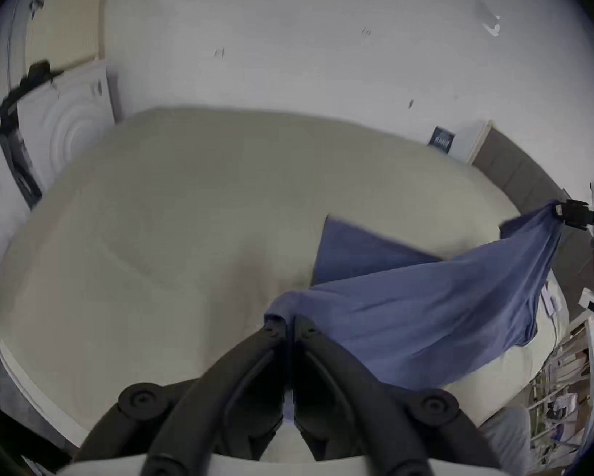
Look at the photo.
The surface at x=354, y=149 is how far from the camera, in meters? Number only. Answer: 0.651
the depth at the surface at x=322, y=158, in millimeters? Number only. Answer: 556
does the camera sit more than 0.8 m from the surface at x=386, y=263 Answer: No
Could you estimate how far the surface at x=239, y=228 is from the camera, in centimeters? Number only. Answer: 34.2
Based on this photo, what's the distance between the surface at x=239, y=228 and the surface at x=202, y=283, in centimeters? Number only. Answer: 11.6
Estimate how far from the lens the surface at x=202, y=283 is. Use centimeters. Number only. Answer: 26.9
